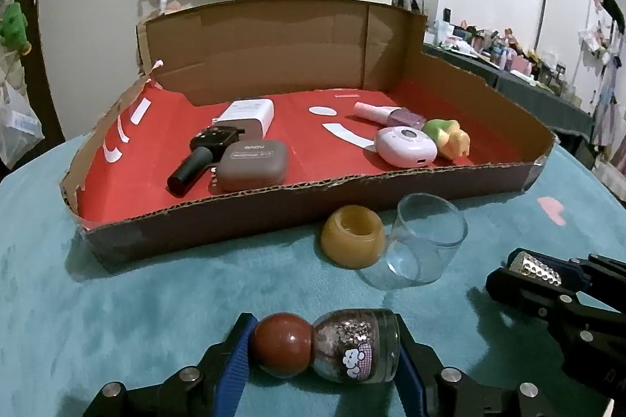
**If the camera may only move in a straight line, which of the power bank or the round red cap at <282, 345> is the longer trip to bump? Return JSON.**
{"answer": "the power bank"}

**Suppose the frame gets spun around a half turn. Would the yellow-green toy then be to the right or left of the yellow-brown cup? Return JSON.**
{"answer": "left"}

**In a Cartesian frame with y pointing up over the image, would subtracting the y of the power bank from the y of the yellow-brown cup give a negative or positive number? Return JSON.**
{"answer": "negative"}

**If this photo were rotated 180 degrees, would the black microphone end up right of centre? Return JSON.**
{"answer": "yes"}

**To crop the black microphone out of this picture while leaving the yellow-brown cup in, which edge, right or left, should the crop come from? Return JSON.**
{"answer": "left"}

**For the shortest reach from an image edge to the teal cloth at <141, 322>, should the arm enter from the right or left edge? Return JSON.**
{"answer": "left"}

